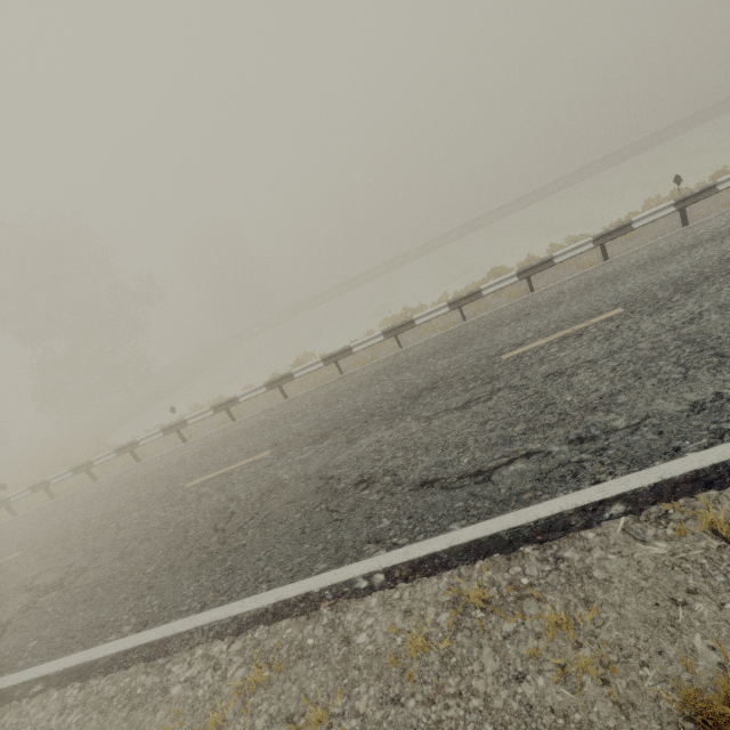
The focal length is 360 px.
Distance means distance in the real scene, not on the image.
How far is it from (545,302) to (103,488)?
13.9 meters

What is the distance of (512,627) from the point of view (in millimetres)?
3018

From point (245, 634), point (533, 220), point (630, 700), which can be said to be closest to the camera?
point (630, 700)

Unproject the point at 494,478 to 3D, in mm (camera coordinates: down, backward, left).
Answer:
(1351, -4344, -1541)

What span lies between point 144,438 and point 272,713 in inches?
437

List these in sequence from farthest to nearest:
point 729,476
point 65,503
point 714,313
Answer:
1. point 65,503
2. point 714,313
3. point 729,476

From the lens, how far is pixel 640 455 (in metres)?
3.75

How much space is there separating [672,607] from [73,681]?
6674 mm

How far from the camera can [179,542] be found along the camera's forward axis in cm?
623

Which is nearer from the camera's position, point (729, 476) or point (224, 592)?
point (729, 476)

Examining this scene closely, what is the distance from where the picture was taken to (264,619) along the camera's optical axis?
4145 mm

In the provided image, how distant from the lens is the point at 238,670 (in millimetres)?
3787

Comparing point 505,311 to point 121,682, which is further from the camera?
point 505,311

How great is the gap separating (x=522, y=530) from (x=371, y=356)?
886 cm

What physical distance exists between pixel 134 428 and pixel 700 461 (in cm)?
2630

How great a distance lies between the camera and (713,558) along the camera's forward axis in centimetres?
283

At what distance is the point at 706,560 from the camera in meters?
2.83

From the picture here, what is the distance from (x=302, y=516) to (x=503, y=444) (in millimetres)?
3023

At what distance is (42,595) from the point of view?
22.0 feet

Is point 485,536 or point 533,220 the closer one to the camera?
point 485,536

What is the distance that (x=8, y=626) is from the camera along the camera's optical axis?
631cm

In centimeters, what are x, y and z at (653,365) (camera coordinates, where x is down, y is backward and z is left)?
(1, -483, -381)
